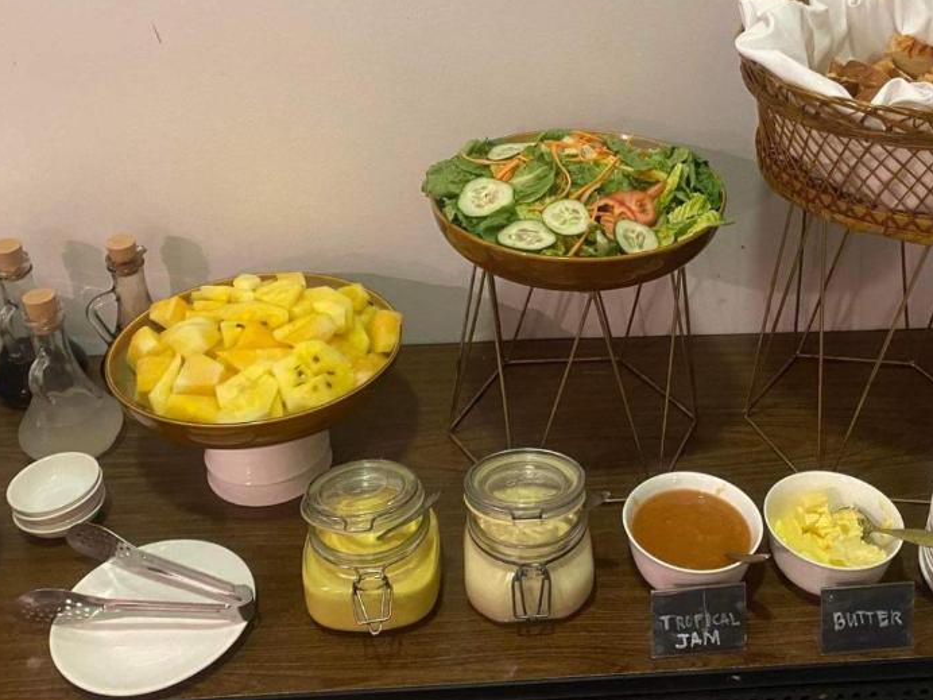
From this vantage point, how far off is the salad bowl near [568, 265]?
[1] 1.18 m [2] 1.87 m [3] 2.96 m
[1] 1.18 m
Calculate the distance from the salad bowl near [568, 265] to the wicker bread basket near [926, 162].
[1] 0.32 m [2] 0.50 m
[1] 0.32 m
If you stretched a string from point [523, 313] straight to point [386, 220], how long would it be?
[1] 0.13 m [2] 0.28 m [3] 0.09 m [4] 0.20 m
[4] 0.20 m
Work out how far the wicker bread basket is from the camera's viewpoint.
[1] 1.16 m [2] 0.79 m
[1] 1.16 m
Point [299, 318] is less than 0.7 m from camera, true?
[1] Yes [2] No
[2] No
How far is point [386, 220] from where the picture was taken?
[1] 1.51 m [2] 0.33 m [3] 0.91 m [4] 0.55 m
[1] 1.51 m
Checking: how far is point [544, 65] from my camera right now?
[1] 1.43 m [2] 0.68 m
[1] 1.43 m
